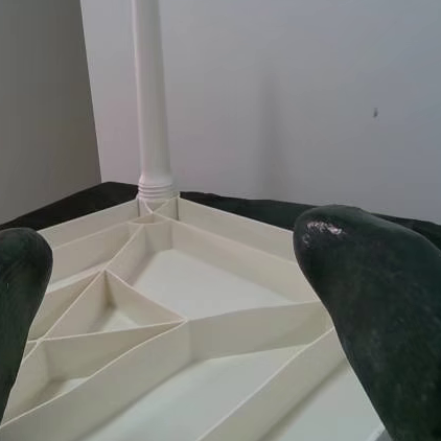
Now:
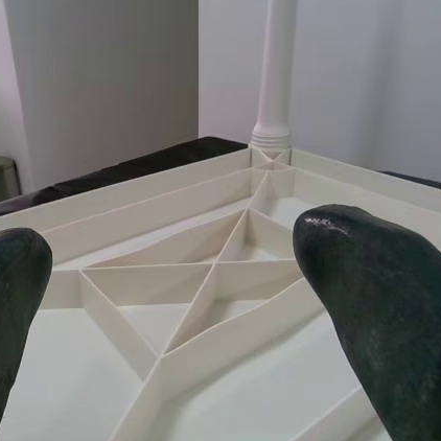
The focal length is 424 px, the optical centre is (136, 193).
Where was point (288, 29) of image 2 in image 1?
[160, 85]
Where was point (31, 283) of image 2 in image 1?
on the gripper
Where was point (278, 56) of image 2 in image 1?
[153, 110]
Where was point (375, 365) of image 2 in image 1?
on the gripper
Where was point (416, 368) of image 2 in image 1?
on the gripper
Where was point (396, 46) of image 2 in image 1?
[261, 94]
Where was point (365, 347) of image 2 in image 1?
on the gripper
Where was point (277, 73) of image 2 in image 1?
[154, 126]
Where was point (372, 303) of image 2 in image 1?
on the gripper
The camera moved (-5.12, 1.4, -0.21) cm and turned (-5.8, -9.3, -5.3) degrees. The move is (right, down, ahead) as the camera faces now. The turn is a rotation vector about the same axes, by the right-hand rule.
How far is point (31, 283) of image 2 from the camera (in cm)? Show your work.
In image 1: it moves with the camera, so can't triangulate
Depth ≈ 9.2 cm
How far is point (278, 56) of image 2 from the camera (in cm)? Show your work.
In image 1: (153, 110)
Lens distortion: small
Corrected for the turn = (153, 110) rotated by (5.8, 9.3, 5.3) degrees = (234, 67)
Disparity in x = 234 - 278 = -44 px
Pixels from centre = 234 - 136 = 98 px
Depth = (focal length · move right - pixels from centre · move ahead) / disparity = (424 · (-5.12) - 98 · (-0.21)) / (-44) = (-2170.88 - (-20.58)) / (-44) = -2150.3 / (-44) = 48.9 cm
